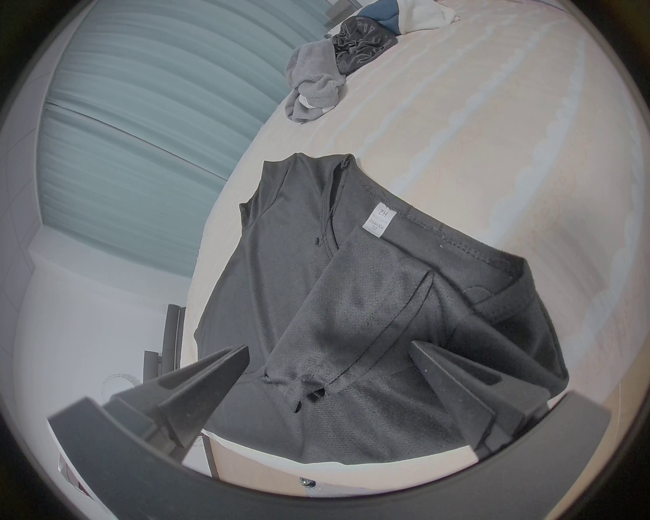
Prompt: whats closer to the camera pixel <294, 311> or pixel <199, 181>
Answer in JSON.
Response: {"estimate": "pixel <294, 311>"}

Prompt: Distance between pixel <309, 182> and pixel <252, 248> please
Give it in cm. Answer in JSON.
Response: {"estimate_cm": 14.5}

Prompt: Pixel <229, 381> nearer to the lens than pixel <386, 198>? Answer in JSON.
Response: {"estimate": true}

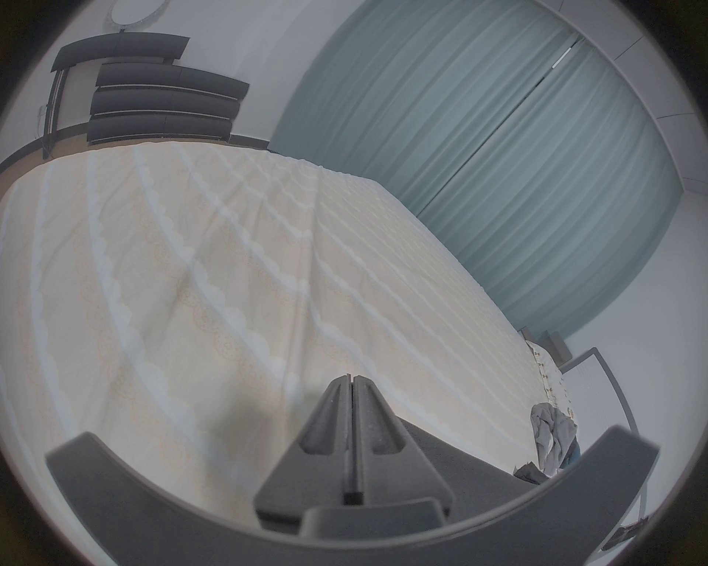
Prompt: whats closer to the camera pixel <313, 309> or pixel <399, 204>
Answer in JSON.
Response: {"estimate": "pixel <313, 309>"}

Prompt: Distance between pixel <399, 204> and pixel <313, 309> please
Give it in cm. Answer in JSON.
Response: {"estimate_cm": 102.4}

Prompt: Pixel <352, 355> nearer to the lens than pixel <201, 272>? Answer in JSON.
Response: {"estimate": false}

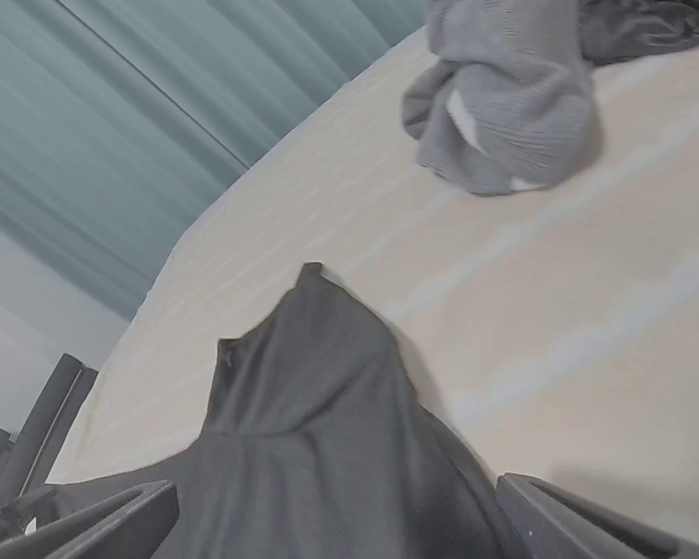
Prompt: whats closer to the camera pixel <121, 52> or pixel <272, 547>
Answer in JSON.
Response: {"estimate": "pixel <272, 547>"}

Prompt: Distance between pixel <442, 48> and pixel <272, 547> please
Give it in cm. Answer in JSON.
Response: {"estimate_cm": 35.6}

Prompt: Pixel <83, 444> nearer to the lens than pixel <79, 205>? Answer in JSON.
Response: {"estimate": true}

